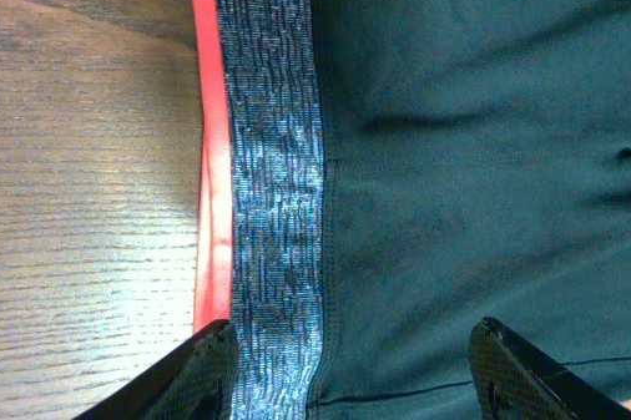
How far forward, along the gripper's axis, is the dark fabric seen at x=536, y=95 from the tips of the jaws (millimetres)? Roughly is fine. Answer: 133 mm
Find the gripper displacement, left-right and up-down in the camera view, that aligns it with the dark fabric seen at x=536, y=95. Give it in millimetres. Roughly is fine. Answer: right by 91 mm / up by 29 mm
